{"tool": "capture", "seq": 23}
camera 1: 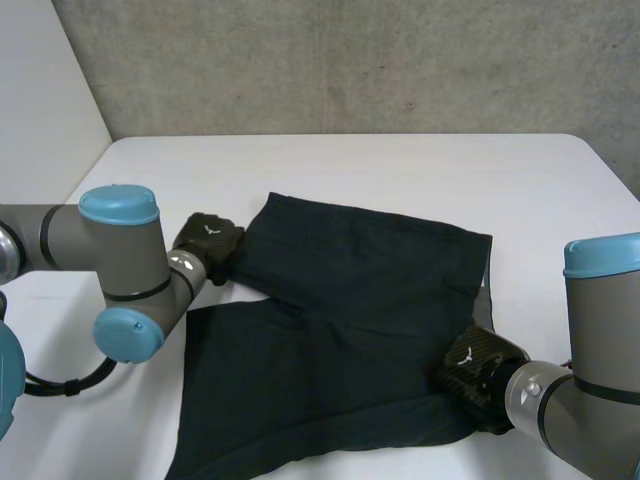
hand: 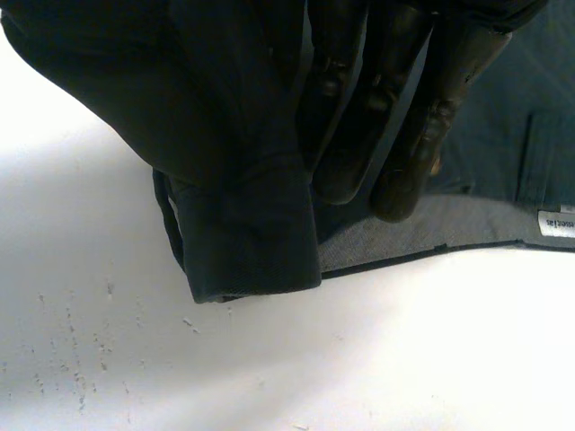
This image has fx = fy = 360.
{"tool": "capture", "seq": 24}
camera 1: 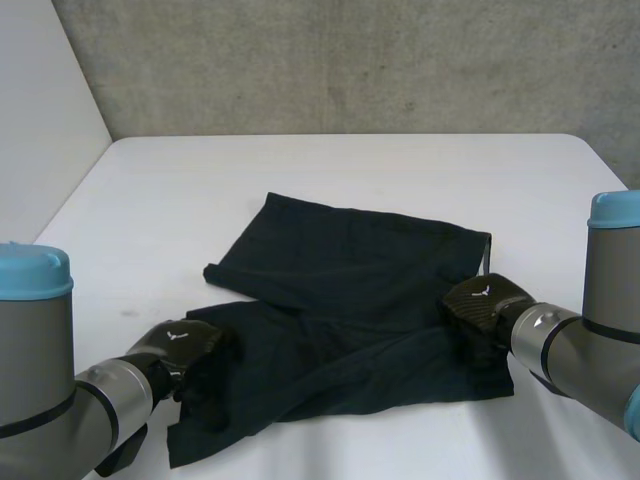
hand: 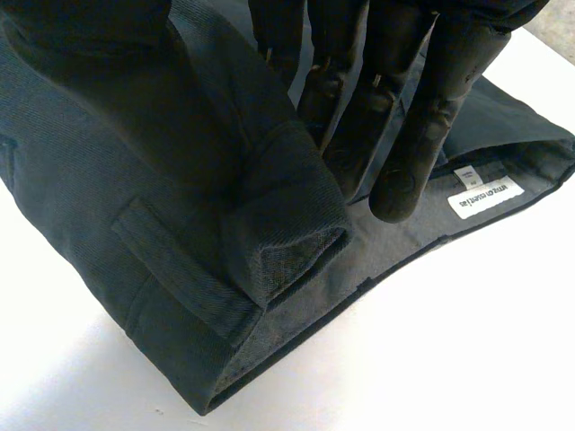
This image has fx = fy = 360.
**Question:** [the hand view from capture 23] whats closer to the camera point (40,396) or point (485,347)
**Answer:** Point (40,396).

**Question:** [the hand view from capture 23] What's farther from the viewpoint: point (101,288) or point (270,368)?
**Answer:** Point (270,368).

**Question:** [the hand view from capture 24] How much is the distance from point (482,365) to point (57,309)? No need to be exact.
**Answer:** 22 cm.

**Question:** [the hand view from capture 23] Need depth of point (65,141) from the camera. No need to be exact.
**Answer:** 13 cm.

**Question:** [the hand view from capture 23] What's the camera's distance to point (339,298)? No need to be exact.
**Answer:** 17 cm.

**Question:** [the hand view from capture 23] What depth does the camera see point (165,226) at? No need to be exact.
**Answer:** 14 cm.

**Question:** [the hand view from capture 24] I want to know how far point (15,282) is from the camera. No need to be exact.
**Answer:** 17 cm.

